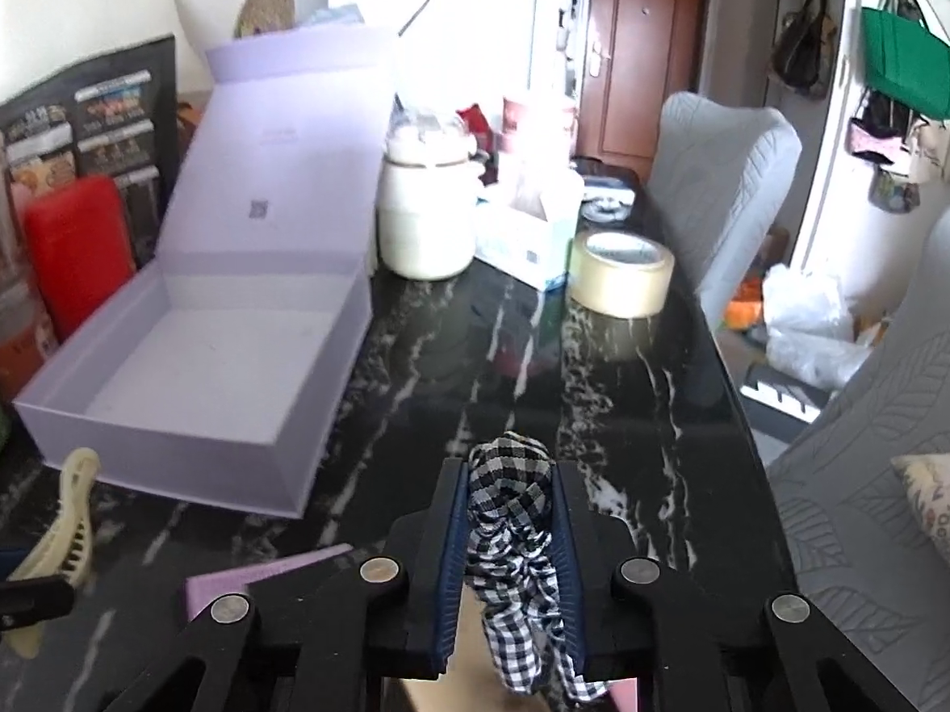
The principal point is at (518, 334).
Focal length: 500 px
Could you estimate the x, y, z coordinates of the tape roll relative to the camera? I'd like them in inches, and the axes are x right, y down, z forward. (4.0, -2.5, 17.5)
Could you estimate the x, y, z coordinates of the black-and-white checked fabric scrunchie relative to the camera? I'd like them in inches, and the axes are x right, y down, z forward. (0.0, 1.2, 4.4)
